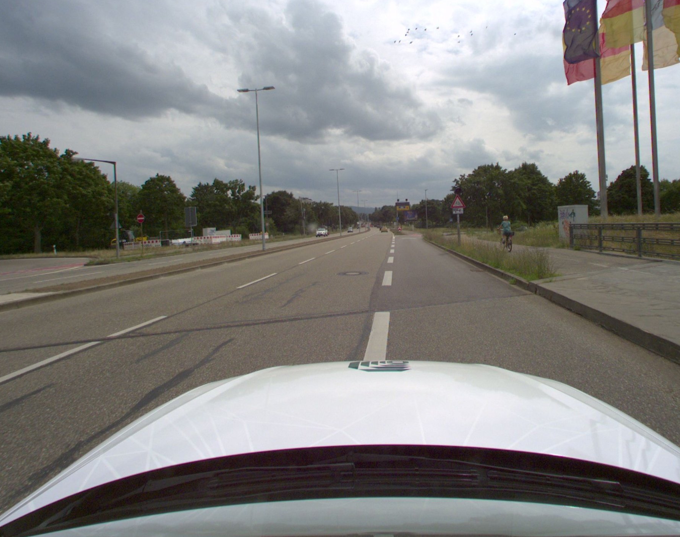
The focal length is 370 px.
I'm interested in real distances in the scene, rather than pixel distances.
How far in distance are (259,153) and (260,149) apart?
0.89 ft

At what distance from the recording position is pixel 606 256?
11.3m

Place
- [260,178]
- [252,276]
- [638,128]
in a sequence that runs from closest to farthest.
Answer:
[252,276] → [260,178] → [638,128]

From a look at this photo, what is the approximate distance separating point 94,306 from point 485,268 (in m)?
10.6

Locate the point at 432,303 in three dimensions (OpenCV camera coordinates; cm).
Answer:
(182, 66, 716)

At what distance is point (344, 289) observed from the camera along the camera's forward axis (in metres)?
9.09

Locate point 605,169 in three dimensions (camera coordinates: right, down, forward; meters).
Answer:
(19.27, -6.98, 24.40)

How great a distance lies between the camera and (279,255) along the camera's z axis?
2188 cm

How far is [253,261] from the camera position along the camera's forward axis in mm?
18339

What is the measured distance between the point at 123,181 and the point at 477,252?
8156cm

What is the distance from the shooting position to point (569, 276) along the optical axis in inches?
323

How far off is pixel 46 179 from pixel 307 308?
5052 centimetres

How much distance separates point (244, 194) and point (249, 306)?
65.4 m

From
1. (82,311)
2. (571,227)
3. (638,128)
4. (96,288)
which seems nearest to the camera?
(82,311)

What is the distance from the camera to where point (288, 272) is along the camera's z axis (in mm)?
12920

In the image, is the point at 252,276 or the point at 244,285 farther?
the point at 252,276

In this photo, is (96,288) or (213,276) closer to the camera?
(96,288)

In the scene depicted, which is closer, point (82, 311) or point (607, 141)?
point (82, 311)

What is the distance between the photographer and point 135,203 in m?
72.5

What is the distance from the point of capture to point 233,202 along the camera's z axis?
69.9 metres

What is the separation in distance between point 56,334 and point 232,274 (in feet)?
22.7

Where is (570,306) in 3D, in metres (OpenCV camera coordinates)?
(3.98, 0.64, 6.13)

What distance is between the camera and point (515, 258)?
969 centimetres
